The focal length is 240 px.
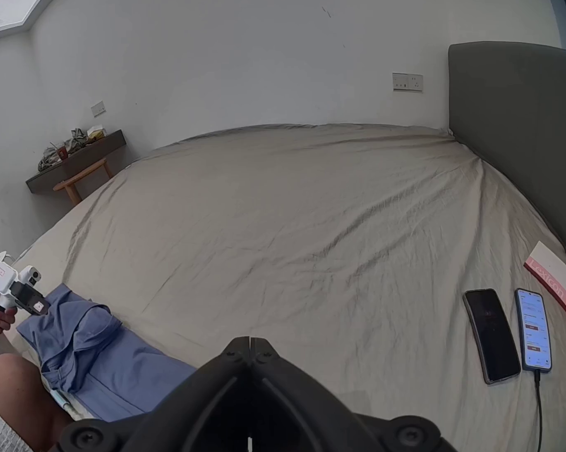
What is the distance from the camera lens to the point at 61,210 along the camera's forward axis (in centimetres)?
163.6

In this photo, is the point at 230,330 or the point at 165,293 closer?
the point at 230,330

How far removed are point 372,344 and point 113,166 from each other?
215.8 cm

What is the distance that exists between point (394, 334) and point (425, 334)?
0.050 metres

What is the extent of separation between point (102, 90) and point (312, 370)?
2157 mm

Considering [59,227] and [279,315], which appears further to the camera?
[59,227]

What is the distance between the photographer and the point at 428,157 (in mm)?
772

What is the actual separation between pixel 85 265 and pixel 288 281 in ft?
1.850

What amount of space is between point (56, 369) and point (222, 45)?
1.556 meters

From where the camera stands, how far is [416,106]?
109.0 centimetres

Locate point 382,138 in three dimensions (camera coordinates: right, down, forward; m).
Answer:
(0.458, -0.396, 0.974)

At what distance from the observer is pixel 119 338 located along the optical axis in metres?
0.302

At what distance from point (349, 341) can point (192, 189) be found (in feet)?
2.257

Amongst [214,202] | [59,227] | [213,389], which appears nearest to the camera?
[213,389]

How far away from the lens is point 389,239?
0.450 metres

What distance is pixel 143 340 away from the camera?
0.306 meters

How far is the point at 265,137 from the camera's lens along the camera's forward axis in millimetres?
1172

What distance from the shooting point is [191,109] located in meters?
1.346

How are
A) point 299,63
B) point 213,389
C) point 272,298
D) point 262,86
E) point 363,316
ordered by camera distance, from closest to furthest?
1. point 213,389
2. point 363,316
3. point 272,298
4. point 299,63
5. point 262,86

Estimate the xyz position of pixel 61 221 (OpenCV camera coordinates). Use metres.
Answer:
(-1.064, -0.044, 0.798)

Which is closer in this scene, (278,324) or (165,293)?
(278,324)

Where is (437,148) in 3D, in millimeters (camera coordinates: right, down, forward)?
(665, -330, 842)

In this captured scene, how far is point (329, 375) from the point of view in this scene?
0.258 meters
